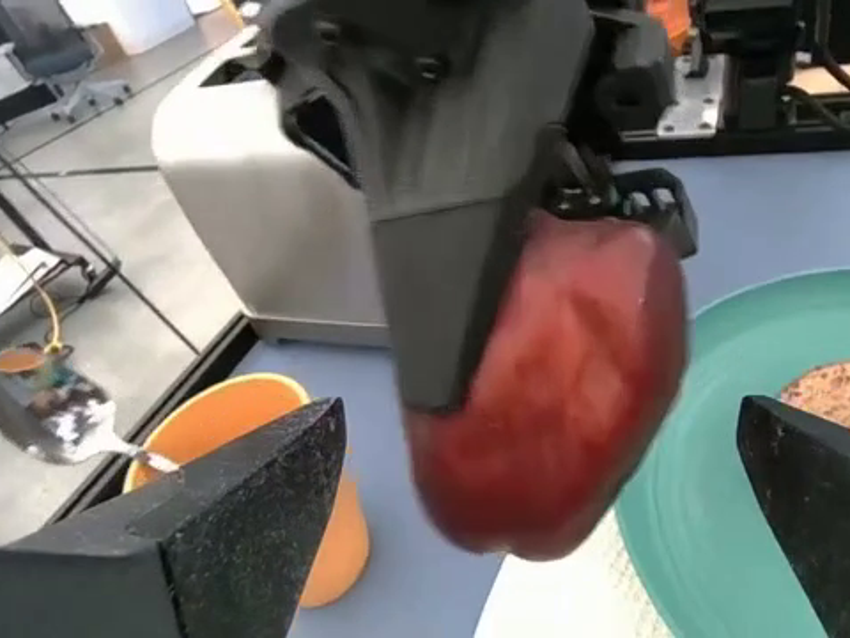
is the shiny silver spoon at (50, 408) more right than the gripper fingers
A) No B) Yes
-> A)
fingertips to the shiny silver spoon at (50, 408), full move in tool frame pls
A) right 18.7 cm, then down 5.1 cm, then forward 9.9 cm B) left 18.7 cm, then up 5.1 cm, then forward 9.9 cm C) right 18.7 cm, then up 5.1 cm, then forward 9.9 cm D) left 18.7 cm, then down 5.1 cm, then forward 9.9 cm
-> D)
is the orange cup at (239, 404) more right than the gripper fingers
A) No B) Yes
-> A)
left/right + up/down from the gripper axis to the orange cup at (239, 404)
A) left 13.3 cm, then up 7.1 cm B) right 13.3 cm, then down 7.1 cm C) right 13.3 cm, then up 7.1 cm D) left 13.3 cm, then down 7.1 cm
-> D)
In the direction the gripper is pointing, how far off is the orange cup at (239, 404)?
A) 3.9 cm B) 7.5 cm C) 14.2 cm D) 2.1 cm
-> C)
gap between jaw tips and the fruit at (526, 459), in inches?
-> 0.4 in
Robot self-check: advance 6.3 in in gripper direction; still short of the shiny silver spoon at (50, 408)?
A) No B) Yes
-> A)
